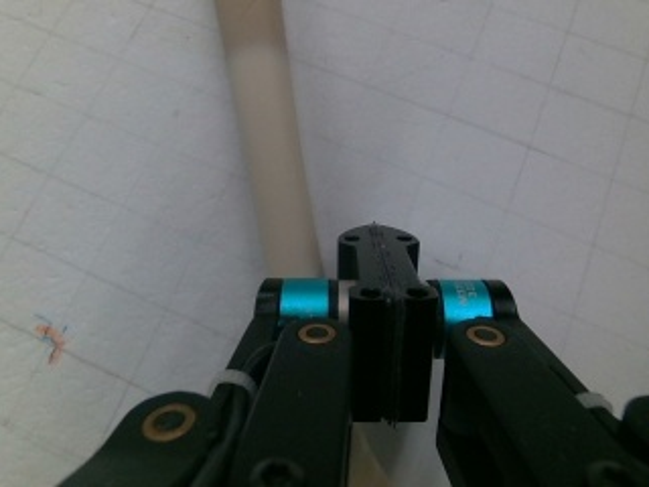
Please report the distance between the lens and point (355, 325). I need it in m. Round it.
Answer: ~0.07 m
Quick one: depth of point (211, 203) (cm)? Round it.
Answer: ~12 cm
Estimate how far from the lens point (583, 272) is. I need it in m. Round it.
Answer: ~0.11 m
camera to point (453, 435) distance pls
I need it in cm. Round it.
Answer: ~7 cm
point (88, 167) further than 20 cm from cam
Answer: No
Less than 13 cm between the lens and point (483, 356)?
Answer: Yes
